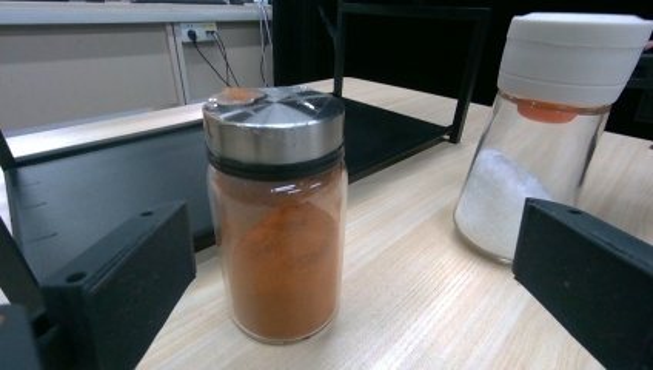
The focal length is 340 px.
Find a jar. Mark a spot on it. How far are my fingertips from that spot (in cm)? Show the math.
Where the fingertips would meet: at (354, 207), depth ≈ 11.4 cm
Jar: at (273, 127), depth ≈ 10.9 cm
Ahead = object depth - fingertip depth = 10.9 - 11.4 = -0.5 cm
Right of the fingertips ≈ -2.7 cm
Down from the fingertips ≈ -2.6 cm
Straight-line distance = √(ahead² + right² + down²) = √((-0.5)² + (-2.7)² + (-2.6)²) = 3.8 cm
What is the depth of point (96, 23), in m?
1.296
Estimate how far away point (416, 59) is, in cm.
97.1
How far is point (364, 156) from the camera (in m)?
0.330
